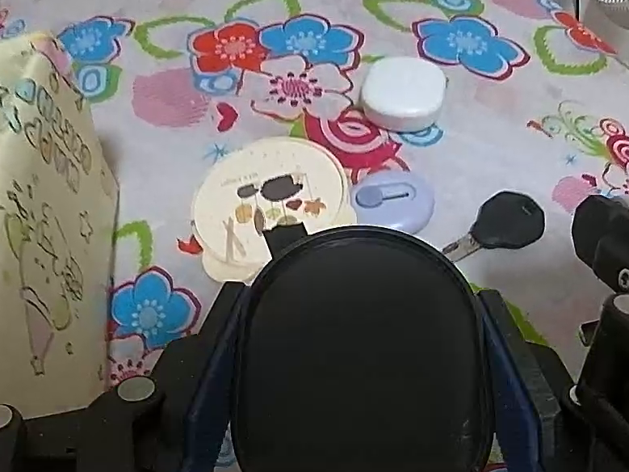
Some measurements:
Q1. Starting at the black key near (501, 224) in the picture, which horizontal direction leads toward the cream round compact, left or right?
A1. left

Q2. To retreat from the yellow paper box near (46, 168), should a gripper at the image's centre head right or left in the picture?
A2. right

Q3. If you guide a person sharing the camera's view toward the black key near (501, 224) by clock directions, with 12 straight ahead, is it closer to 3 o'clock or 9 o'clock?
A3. 3 o'clock

